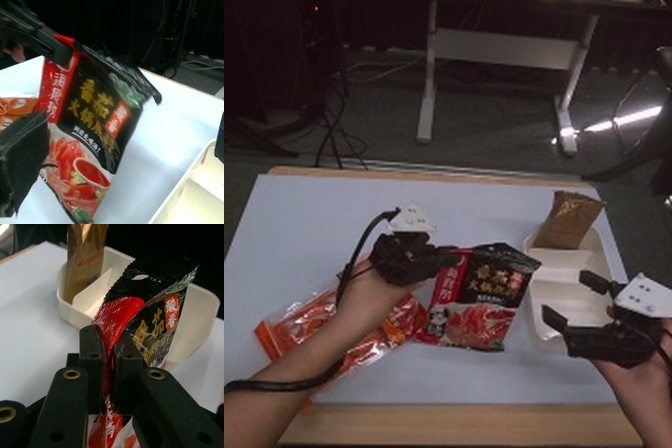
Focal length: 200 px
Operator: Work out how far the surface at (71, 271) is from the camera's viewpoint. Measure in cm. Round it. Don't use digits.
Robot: thirty-one centimetres
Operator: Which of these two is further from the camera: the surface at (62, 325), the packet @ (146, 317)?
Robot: the surface at (62, 325)
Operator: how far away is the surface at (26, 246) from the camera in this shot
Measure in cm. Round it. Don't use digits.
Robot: one hundred thirty-seven centimetres
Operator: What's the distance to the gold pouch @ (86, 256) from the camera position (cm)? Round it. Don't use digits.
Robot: thirty-one centimetres
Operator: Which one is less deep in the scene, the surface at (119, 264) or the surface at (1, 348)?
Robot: the surface at (1, 348)
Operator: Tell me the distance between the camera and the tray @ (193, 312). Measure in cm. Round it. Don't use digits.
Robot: thirty-seven centimetres
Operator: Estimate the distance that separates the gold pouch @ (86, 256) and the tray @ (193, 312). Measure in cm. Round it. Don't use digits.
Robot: twenty-one centimetres
